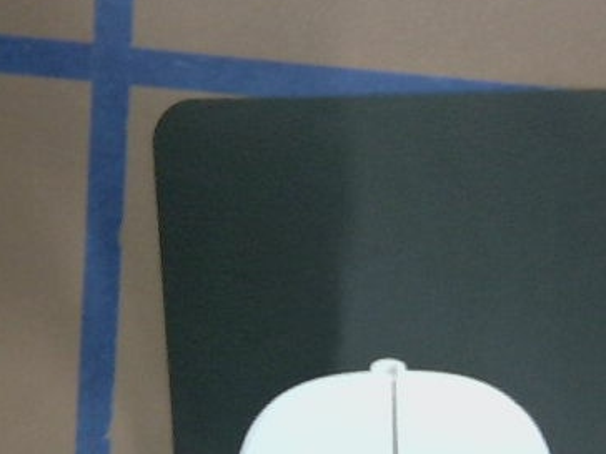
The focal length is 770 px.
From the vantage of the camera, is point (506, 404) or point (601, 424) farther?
point (601, 424)

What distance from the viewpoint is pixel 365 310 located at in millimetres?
229

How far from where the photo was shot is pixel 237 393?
22.8cm

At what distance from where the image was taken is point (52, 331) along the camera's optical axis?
221 mm

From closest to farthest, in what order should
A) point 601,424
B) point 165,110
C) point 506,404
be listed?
point 506,404 < point 165,110 < point 601,424

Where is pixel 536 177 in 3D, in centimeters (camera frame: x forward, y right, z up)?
(23.0, 7.0, 1.5)

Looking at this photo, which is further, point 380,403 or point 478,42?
point 478,42

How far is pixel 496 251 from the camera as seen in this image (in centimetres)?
23.1

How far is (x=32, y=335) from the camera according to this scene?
0.221 meters

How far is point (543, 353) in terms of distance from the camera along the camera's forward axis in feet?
0.772

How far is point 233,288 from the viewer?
22.5cm

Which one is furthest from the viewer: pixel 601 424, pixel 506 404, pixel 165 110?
pixel 601 424

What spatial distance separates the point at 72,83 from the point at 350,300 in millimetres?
98

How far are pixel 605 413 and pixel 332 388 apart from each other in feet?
0.467

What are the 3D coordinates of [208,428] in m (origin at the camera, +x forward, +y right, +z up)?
(0.228, -0.028, -0.060)

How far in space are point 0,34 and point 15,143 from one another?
29mm

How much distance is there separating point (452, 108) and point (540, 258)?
0.174 feet

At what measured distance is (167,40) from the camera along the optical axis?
0.713ft

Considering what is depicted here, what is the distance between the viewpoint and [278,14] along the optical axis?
219 mm

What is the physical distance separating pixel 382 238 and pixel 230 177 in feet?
0.156

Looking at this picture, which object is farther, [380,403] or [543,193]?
[543,193]

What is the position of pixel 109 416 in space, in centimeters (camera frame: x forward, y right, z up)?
(22.5, -5.6, -5.5)
